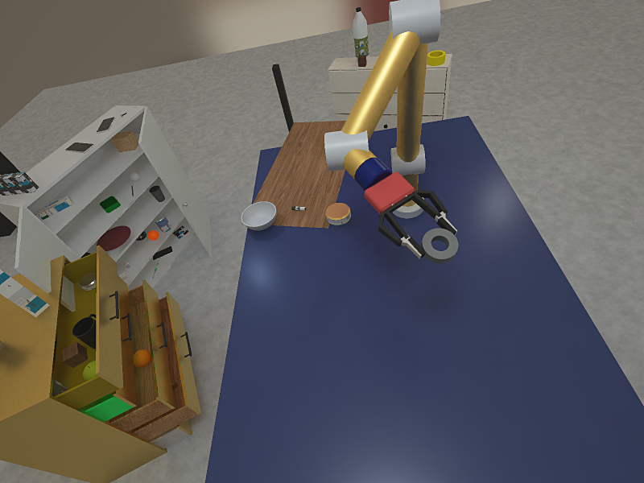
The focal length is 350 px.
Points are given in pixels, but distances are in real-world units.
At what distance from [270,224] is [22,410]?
96.7 cm

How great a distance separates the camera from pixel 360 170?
72.6 centimetres

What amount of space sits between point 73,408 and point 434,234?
1322 millimetres

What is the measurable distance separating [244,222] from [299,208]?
20.3 cm

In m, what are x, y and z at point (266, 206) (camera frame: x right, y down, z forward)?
(-0.204, -0.128, 1.291)

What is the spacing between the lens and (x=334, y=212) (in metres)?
1.201

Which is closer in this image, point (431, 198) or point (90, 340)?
point (431, 198)

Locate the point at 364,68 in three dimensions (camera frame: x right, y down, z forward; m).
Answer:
(0.274, -1.124, 2.295)

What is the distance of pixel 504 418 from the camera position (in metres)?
0.746

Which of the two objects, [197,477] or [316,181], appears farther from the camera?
[197,477]

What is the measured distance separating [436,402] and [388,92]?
679 mm

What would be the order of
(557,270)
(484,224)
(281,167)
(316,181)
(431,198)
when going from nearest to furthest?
(431,198), (557,270), (484,224), (316,181), (281,167)

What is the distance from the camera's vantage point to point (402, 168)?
1038 millimetres

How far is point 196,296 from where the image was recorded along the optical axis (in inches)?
89.82

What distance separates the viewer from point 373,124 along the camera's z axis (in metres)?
0.750

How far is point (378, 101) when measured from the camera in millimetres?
733

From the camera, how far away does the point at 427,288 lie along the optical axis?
0.984m
